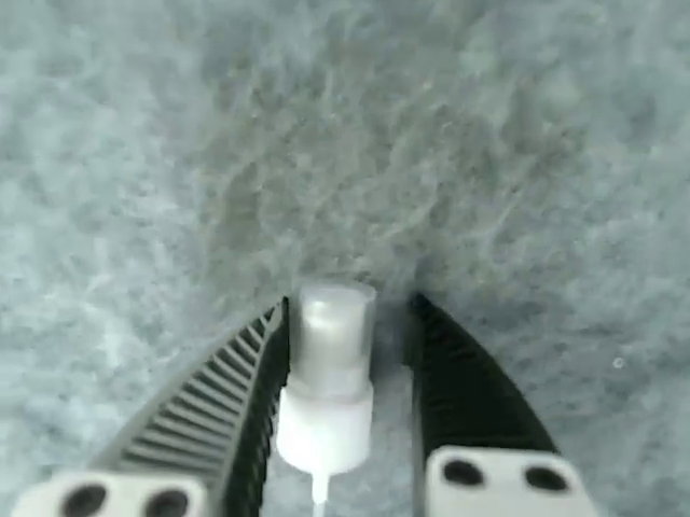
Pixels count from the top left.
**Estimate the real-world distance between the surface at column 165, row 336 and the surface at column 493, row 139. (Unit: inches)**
3.4 in.

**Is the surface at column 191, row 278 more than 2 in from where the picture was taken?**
Yes.

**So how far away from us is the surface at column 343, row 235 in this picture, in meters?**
0.106 m.

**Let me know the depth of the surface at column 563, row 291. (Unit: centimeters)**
11.0 cm.

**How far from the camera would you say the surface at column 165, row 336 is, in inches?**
4.5 in.

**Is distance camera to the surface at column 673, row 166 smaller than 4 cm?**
No.

